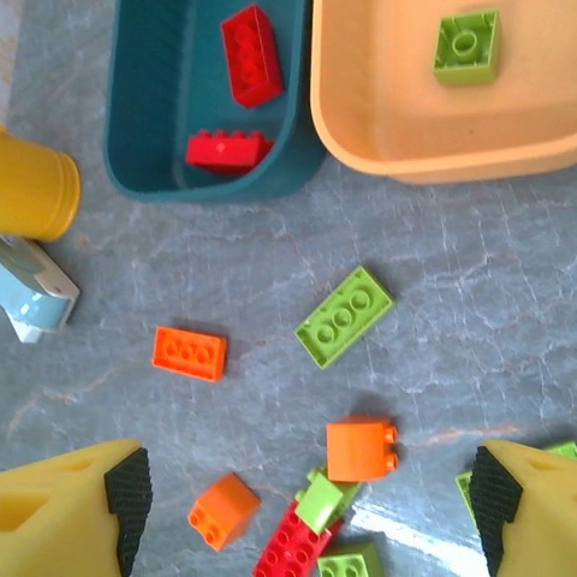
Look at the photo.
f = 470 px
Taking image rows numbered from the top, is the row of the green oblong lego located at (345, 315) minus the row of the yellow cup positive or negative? positive
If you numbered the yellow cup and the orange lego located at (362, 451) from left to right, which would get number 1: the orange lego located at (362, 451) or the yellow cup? the yellow cup
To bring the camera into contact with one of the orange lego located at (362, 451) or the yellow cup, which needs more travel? the yellow cup
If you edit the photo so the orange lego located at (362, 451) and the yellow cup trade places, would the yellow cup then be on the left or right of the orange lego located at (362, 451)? right
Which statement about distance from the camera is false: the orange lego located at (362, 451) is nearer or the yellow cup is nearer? the yellow cup is nearer
